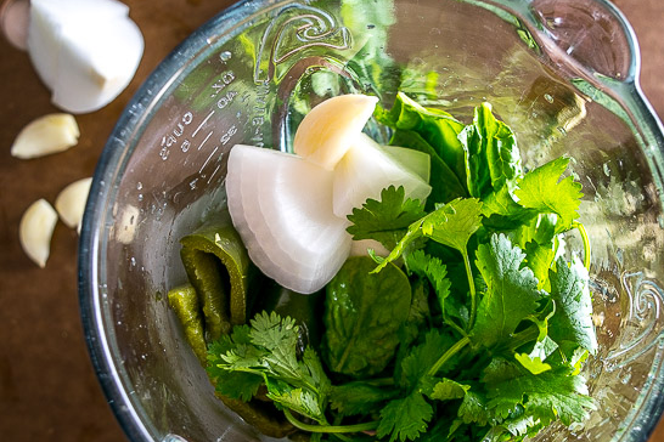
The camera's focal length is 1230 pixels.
What is the direct line distance between the cilantro leaf located at x=270, y=366 and the garlic clove located at x=38, y=231, in millimeters?
Answer: 155mm
Which of the garlic clove located at x=38, y=231 and the roasted poblano pepper located at x=213, y=284 is the camera farther from?
Answer: The garlic clove
distance camera the onion wedge located at x=286, y=216
Report lengths in millimeters.
Answer: 364mm
How far off is the cilantro leaf located at x=270, y=366 from whoever took this picture, in millimeters?
Answer: 355mm
Tell me the distance from the camera to pixel x=624, y=56. Report lengths in millimeters.
Answer: 369mm
how far away is pixel x=307, y=16 from the camera in this shot
Report lengths in millimeters.
Answer: 360mm
